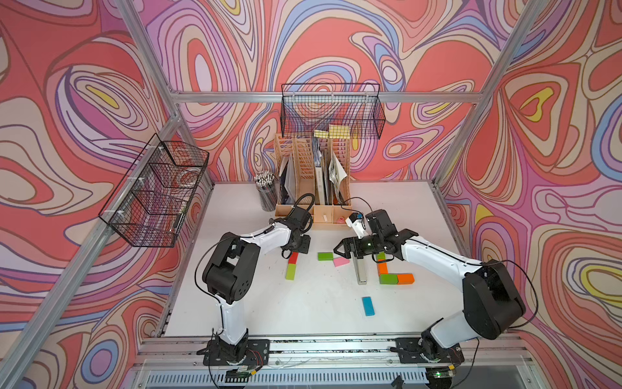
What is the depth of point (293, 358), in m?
0.742
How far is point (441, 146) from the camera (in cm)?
111.7
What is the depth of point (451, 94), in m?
0.921
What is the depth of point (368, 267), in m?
0.933
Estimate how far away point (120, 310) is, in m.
0.690
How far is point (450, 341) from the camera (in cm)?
60.1
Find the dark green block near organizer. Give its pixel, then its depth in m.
(384, 279), 0.902 m
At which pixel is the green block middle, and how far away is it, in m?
(325, 255), 0.948 m
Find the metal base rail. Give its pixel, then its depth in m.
(352, 357), 0.744 m
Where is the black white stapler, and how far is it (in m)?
(360, 263), 0.906 m
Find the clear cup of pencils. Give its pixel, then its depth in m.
(266, 183), 0.974 m
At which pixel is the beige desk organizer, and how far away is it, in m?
(315, 173), 0.875 m
